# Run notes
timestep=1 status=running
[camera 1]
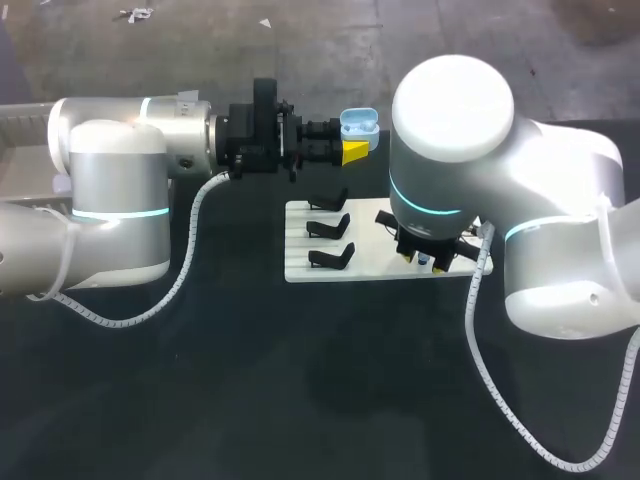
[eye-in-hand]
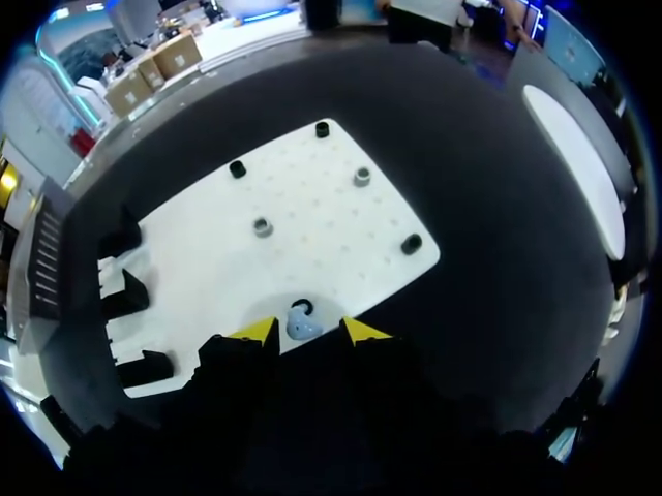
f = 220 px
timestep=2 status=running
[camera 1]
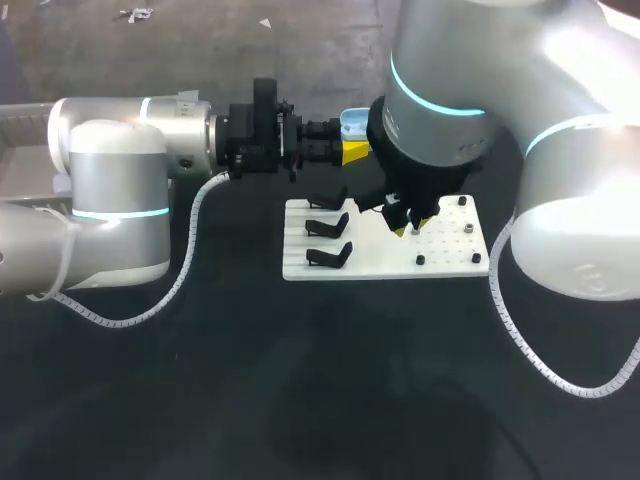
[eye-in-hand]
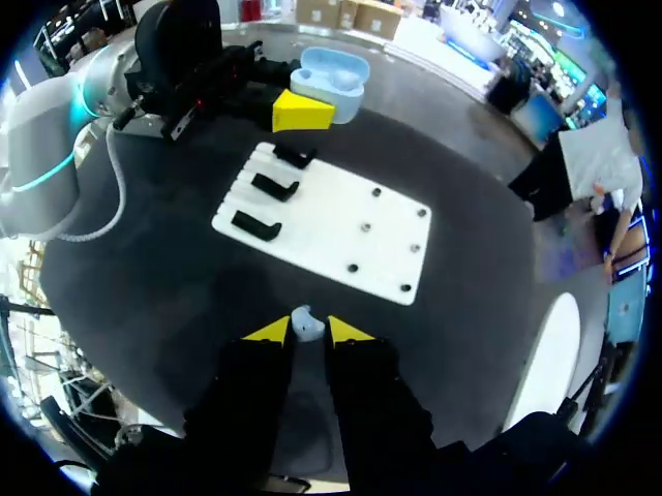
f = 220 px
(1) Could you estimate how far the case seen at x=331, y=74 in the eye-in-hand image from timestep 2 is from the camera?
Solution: Roughly 115 mm
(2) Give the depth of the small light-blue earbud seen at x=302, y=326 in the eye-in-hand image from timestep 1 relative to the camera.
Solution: Roughly 96 mm
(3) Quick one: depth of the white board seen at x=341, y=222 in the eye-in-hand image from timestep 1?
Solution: Roughly 149 mm
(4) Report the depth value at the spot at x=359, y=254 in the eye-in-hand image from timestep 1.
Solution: Roughly 140 mm
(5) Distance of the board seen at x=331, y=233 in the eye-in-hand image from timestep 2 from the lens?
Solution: Roughly 291 mm
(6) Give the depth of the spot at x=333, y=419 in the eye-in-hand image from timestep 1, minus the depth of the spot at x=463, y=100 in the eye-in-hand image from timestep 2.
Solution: -1510 mm
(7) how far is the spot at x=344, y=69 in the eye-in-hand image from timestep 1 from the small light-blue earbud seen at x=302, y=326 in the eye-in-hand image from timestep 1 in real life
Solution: Roughly 320 mm
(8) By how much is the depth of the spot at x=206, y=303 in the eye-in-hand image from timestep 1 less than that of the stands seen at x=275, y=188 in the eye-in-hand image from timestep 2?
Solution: 141 mm
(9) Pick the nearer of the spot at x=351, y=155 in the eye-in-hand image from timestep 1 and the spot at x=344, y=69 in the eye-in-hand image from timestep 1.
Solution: The spot at x=351, y=155 in the eye-in-hand image from timestep 1
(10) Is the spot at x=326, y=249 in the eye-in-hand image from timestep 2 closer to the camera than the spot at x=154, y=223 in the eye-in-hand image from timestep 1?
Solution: Nope
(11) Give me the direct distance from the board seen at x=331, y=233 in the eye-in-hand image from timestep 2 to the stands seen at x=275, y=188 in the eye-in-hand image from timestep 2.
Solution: Roughly 94 mm
